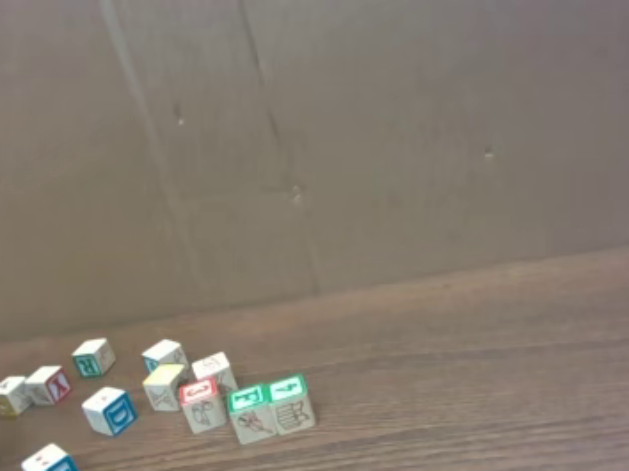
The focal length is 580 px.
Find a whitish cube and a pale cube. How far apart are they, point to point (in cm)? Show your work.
Whitish cube: pixel (295, 416), depth ≈ 43.1 cm
Pale cube: pixel (199, 399), depth ≈ 46.4 cm
Difference in the image plane ≈ 7.5 cm
Depth difference = 46.4 - 43.1 = 3.3 cm
Total distance = √(difference in the image plane² + depth difference²) = √(7.5² + 3.3²) = 8.2 cm
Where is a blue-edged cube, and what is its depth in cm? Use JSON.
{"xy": [50, 470], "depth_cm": 44.0}
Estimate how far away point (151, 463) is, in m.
0.455
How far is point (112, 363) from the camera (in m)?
0.641
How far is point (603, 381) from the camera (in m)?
0.382
